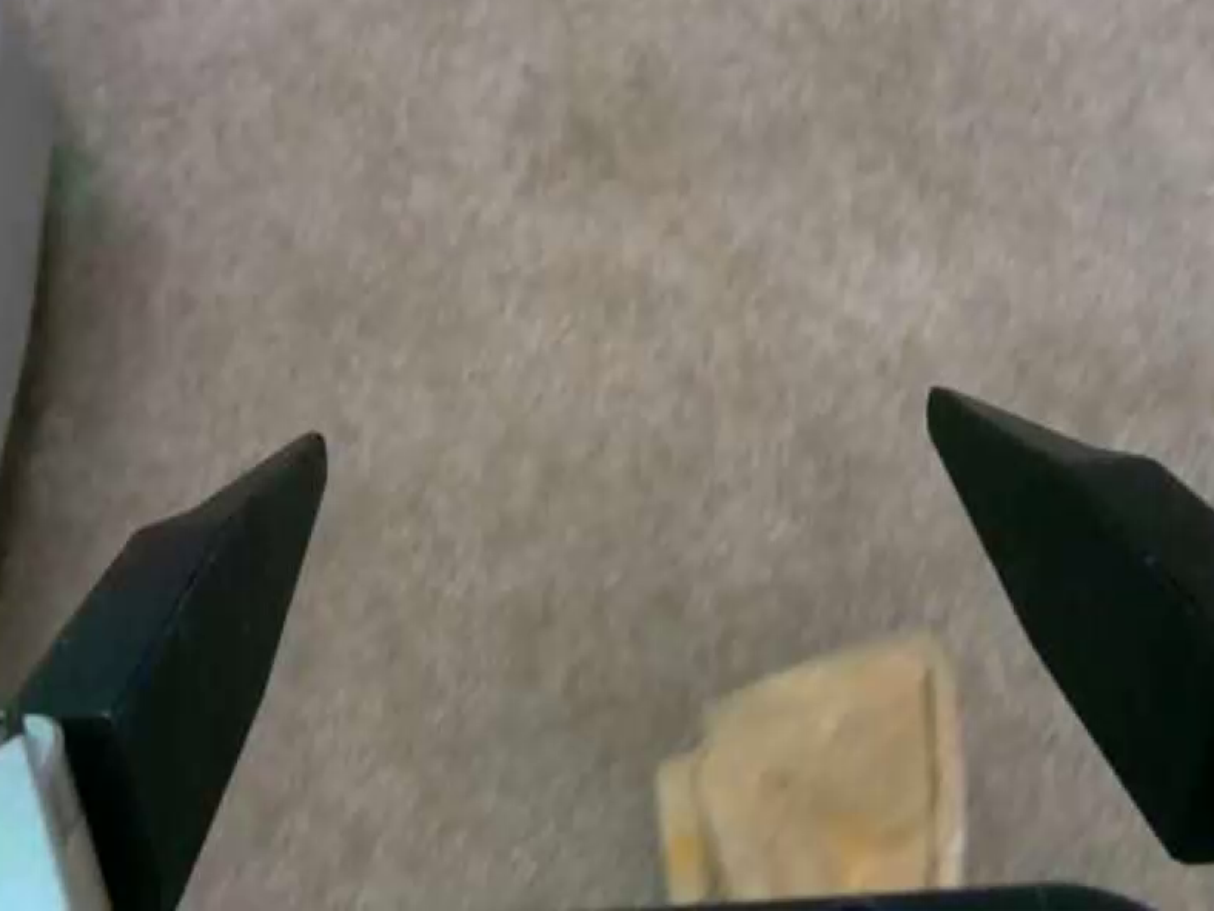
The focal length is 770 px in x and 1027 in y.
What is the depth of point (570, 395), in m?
0.252
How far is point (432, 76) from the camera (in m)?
0.315
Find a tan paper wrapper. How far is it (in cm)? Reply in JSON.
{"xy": [818, 774], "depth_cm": 17.6}
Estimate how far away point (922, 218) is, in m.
0.273
